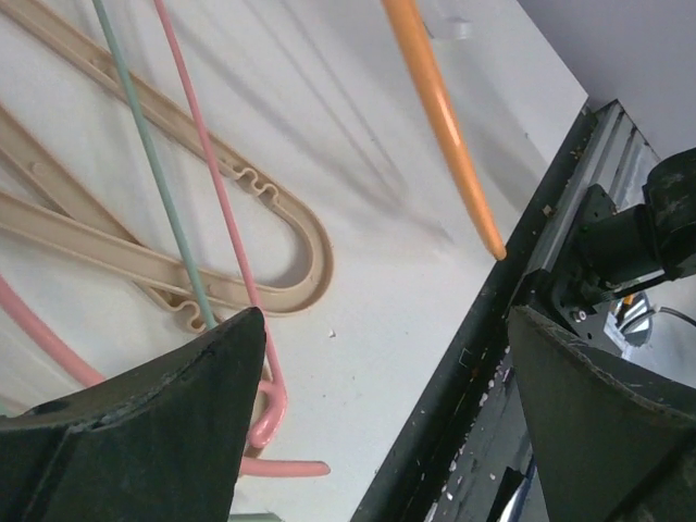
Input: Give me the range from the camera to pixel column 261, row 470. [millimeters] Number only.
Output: 210
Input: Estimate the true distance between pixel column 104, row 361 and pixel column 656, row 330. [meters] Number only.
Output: 0.505
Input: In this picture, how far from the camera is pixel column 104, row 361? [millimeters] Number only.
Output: 216
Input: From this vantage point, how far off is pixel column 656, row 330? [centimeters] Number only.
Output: 46.8
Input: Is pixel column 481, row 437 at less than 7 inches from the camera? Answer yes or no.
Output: no
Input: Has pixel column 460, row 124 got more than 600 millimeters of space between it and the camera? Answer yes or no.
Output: no
